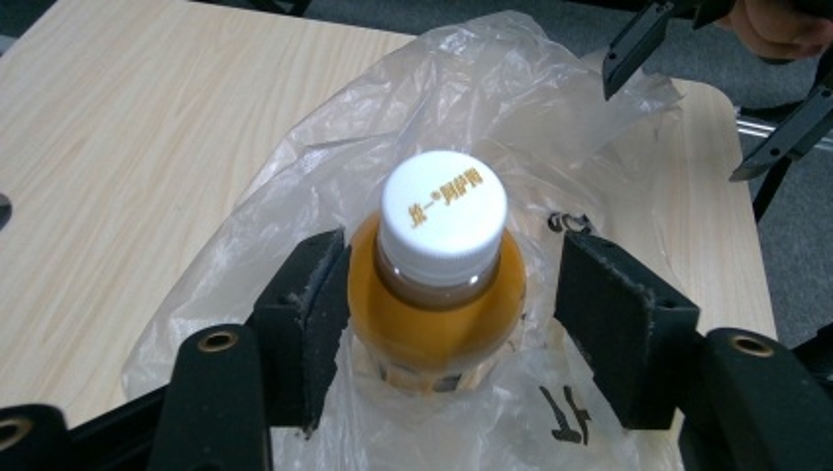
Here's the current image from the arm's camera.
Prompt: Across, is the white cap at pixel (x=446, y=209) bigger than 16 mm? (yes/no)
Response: yes

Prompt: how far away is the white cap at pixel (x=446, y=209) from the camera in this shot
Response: 9.2 cm or so.

